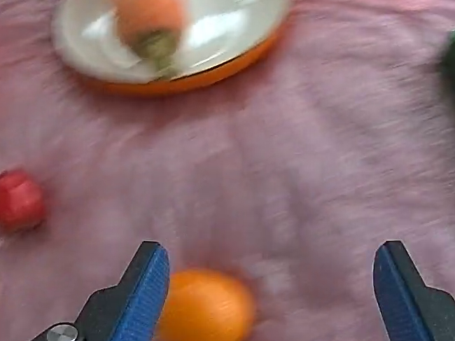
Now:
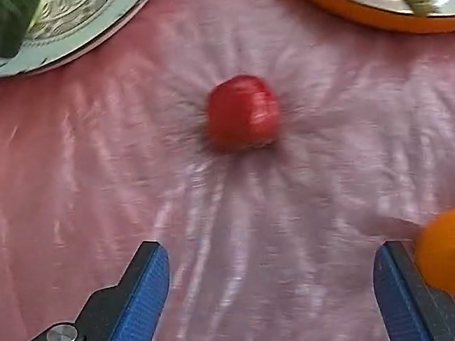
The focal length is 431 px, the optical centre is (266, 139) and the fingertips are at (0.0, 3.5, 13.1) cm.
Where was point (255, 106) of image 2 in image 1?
[18, 195]
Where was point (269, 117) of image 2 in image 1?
[31, 203]
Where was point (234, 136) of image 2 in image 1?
[7, 223]
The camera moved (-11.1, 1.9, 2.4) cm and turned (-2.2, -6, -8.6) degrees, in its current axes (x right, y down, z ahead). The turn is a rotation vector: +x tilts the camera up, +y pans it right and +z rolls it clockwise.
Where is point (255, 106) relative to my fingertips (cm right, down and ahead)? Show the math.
Same point in image 1: (18, 195)
Lens distortion: too large to triangulate
Estimated depth ≈ 18.7 cm
Right of the camera = (x - centre x) × depth / focal length = (255 - 266) × 18.7 / 431 = -0.5 cm
Down from the camera = (y - centre y) × depth / focal length = (106 - 139) × 18.7 / 431 = -1.4 cm
From the fingertips = (right, down, depth) - fingertips = (-0.5, -1.4, 18.7) - (0.0, 3.5, 13.1) = (-0.5, -4.9, 5.6) cm
Is that point where the fingertips would close? no
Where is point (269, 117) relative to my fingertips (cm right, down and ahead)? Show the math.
Same point in image 1: (31, 203)
Lens distortion: too large to triangulate
Estimated depth ≈ 19.1 cm
Right of the camera = (x - centre x) × depth / focal length = (269 - 266) × 19.1 / 431 = 0.1 cm
Down from the camera = (y - centre y) × depth / focal length = (117 - 139) × 19.1 / 431 = -1.0 cm
From the fingertips = (right, down, depth) - fingertips = (0.1, -1.0, 19.1) - (0.0, 3.5, 13.1) = (0.1, -4.5, 6.0) cm
Is that point where the fingertips would close? no
